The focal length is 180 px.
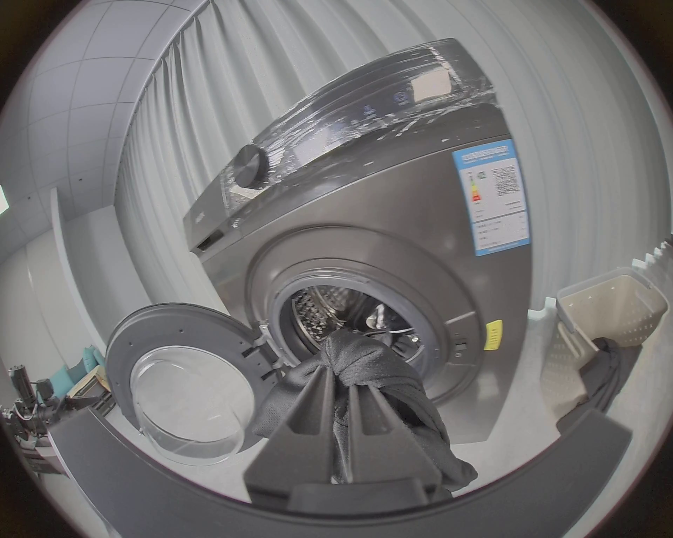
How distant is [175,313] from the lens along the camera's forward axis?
0.284 meters

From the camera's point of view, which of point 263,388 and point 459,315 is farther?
point 263,388

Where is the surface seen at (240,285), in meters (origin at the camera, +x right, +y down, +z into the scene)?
(-0.199, 0.037, 0.351)

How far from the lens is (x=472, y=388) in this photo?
0.240m

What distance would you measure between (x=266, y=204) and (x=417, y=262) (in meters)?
0.213

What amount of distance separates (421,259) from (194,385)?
0.498 m

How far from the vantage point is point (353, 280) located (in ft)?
0.805

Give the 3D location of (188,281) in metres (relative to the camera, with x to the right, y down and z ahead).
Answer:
(-1.387, 0.120, 1.410)

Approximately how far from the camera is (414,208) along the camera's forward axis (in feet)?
0.581

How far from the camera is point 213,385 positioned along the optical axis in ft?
1.017

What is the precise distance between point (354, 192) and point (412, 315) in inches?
6.95

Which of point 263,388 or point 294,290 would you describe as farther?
point 263,388

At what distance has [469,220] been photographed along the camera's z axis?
15.9cm

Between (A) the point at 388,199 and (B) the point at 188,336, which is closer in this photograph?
(A) the point at 388,199

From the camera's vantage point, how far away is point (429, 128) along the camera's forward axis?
13.6 cm

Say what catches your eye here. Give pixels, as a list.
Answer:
- bunched garment [364,361]

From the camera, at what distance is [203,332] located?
12.30 inches

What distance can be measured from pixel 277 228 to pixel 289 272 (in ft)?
0.254
